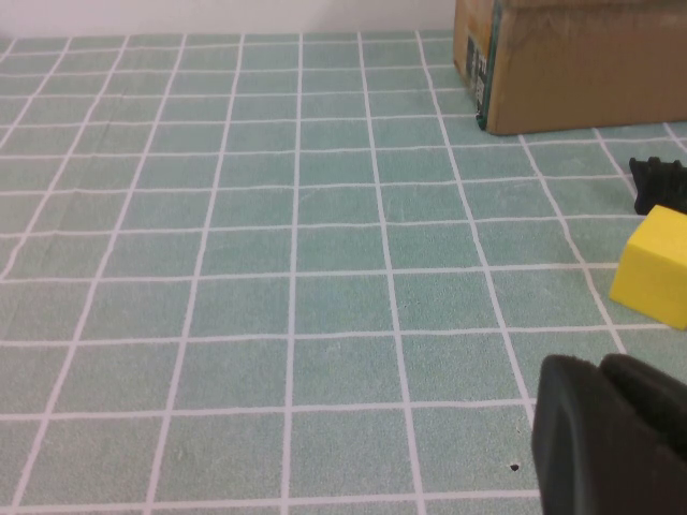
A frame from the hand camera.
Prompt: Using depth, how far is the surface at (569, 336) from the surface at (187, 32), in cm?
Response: ~43.6 cm

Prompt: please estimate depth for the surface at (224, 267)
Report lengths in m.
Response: It's roughly 0.348 m from the lens.

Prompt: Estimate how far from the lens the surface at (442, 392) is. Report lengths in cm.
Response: It's roughly 28.5 cm from the lens.

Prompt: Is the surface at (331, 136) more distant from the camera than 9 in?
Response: Yep.

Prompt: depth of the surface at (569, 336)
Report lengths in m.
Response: Close to 0.307 m.

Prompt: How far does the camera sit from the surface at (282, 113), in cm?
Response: I'd estimate 47.2 cm.

